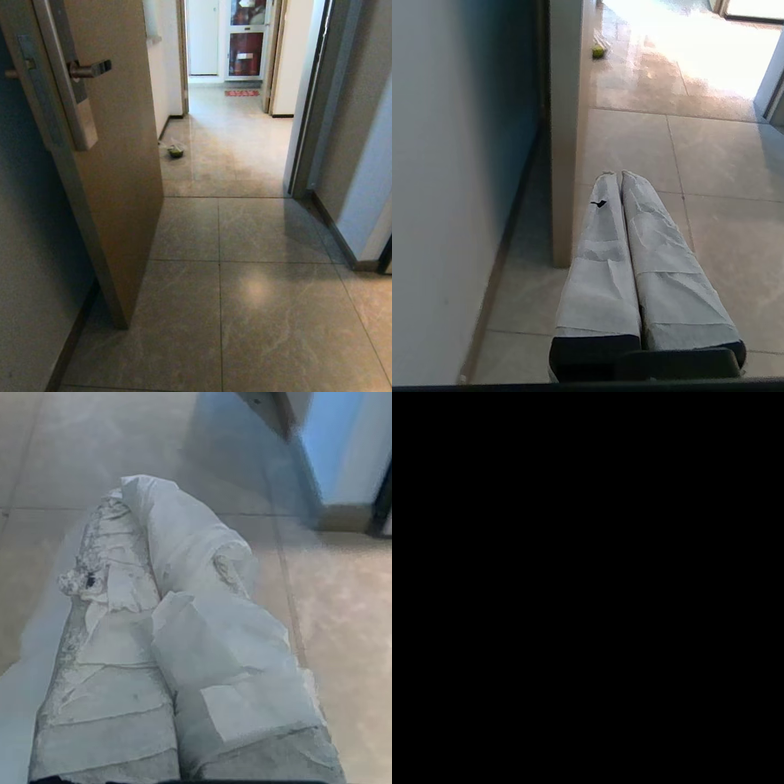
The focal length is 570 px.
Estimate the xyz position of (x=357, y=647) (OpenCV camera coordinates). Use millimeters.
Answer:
(285, 104, 1108)

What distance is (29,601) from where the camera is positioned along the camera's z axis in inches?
43.12

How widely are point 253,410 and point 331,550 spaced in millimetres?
547

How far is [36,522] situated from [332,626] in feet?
2.135

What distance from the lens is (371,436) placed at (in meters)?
1.139

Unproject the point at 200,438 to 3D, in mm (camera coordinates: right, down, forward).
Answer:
(6, -393, 1506)

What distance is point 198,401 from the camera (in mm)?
1627

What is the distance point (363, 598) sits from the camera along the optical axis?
1185mm

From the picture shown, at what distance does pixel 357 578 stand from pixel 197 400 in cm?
72.8

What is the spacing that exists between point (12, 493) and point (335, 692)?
2.683 feet

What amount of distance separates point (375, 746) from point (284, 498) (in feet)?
1.980

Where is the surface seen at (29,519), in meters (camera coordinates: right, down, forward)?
(-0.377, -0.154, 1.250)

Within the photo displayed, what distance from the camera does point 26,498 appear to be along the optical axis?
4.250 ft

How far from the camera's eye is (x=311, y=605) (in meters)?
1.162

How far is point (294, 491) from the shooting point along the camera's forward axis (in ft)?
4.551

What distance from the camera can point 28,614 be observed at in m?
1.073

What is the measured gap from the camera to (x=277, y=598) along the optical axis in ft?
3.825
